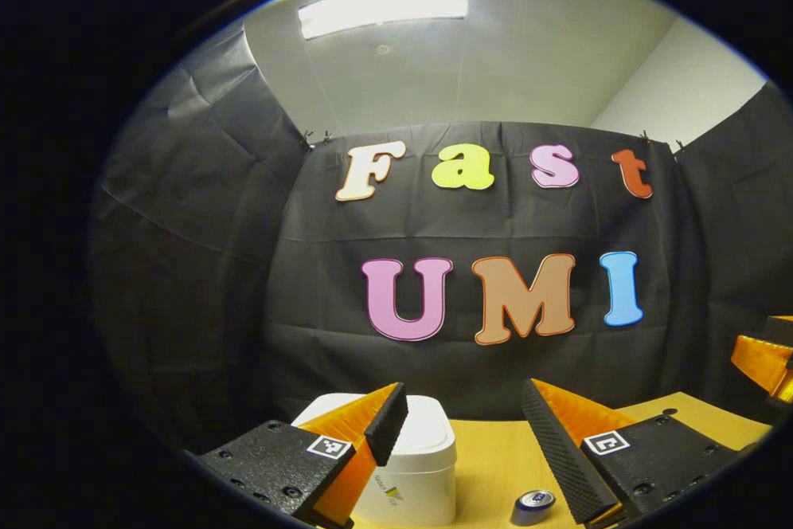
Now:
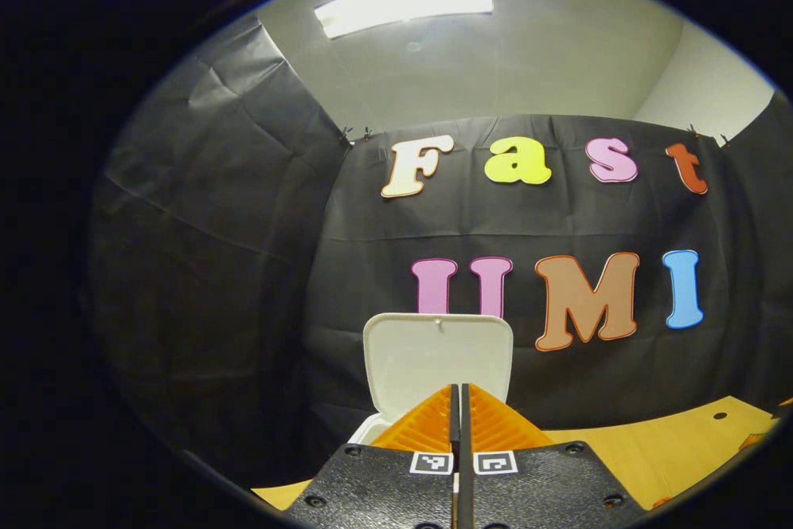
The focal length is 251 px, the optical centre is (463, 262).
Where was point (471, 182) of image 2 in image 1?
[419, 186]
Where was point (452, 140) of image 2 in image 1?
[404, 146]
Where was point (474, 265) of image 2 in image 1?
[418, 265]
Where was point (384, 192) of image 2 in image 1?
[338, 195]
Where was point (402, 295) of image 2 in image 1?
[353, 292]
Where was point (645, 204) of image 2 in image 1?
[584, 208]
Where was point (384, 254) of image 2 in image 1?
[337, 254]
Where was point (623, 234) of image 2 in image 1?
[559, 237]
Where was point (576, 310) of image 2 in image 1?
[512, 307]
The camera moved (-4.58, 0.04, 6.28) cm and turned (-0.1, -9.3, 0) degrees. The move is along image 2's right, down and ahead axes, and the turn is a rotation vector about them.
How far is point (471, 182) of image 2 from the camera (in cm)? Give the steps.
In image 1: (419, 186)
Lens distortion: too large to triangulate
Depth ≈ 79.0 cm
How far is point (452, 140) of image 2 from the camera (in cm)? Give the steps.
In image 1: (404, 146)
Lens distortion: too large to triangulate
Depth ≈ 88.1 cm
